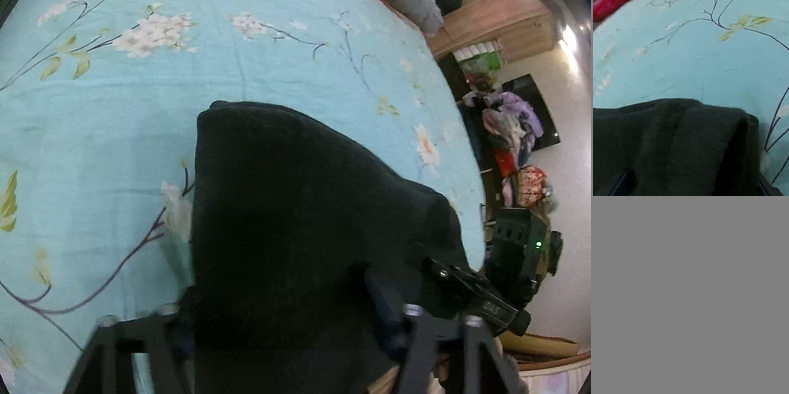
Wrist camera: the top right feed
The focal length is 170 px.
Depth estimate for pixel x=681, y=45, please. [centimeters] approx. 22.8 centimeters
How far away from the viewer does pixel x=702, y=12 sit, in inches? approx. 10.1 inches
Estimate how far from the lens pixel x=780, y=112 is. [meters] approx. 0.114 meters
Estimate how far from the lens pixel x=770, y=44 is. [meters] approx. 0.152 meters
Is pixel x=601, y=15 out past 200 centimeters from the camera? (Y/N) N
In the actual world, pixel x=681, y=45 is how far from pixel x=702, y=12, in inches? approx. 3.3 inches
